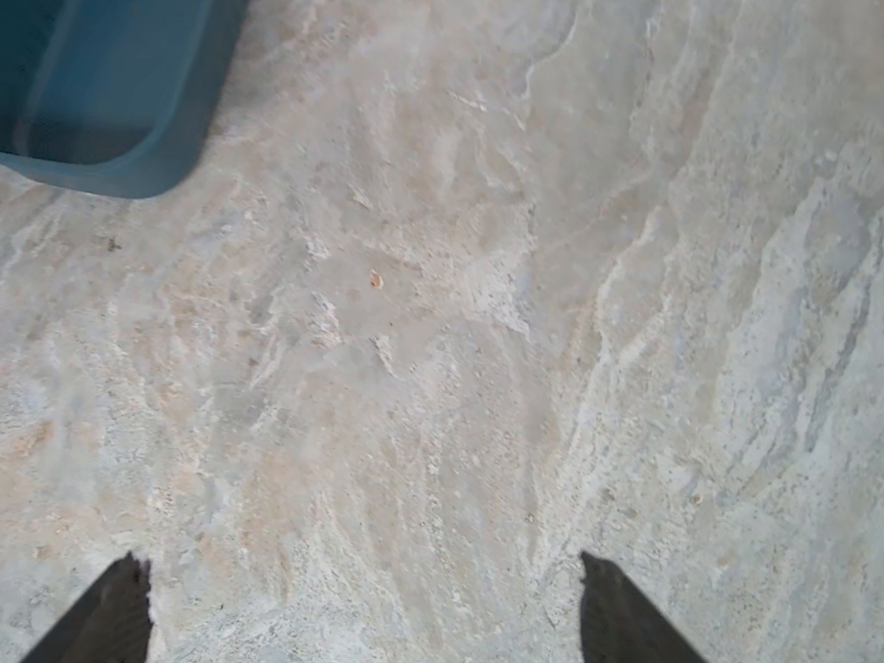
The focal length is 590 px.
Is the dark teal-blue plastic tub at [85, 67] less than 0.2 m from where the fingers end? No
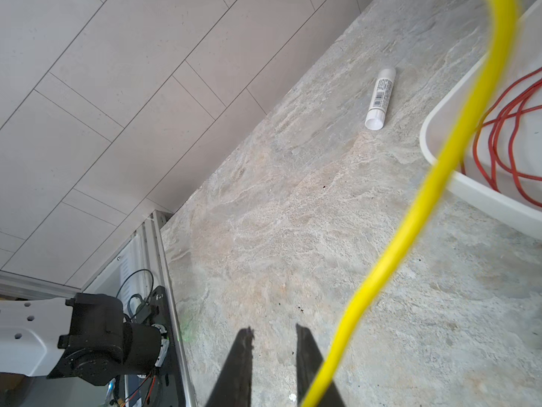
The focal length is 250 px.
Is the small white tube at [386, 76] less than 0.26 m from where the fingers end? No
